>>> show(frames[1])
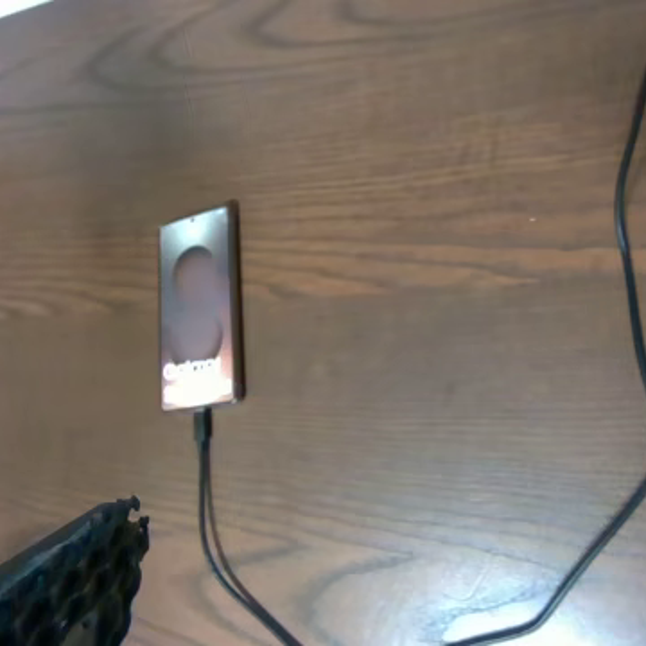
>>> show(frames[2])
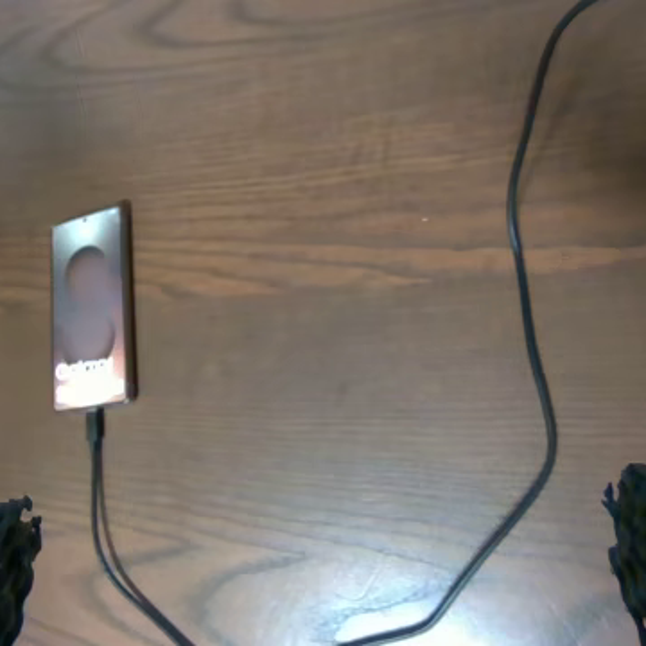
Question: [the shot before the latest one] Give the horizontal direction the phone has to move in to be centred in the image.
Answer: Right.

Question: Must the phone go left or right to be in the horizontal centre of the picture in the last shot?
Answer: Right.

